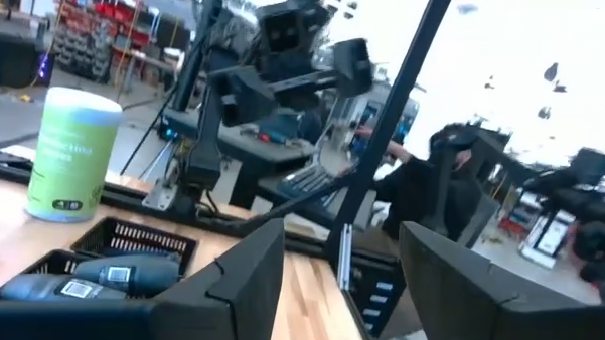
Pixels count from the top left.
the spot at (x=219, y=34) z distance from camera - 64 centimeters
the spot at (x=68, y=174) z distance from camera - 54 centimeters
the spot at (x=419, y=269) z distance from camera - 9 centimeters
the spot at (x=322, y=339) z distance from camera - 51 centimeters
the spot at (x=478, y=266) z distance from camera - 7 centimeters
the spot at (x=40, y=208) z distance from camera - 55 centimeters
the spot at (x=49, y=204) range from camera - 55 centimeters
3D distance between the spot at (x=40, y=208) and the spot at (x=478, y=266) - 68 centimeters
